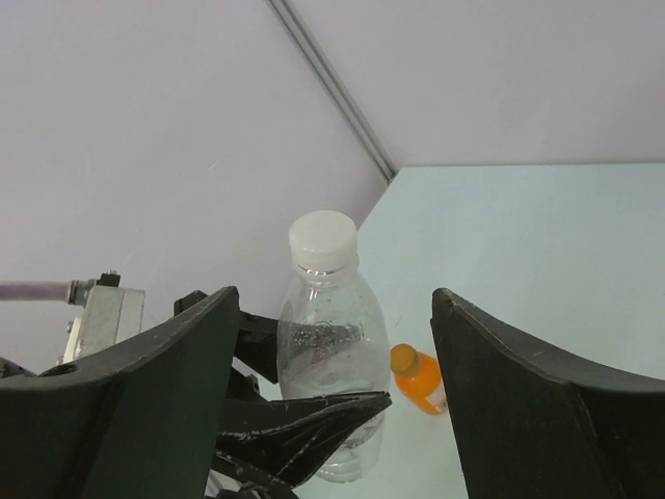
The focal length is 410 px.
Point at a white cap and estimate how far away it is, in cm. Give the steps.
Location: (322, 236)
Edge pixels: (290, 241), (356, 241)
Size in the image = 356 - 290 = 66 px
Real size ~ 3.2 cm
Distance from the camera = focal length * real size / size in the image = 410 * 3.2 / 66 = 19.9 cm
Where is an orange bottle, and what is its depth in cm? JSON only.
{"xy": [419, 379], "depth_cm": 51.4}
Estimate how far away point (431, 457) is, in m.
0.529
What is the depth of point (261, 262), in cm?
85.6
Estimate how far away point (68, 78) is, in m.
0.602
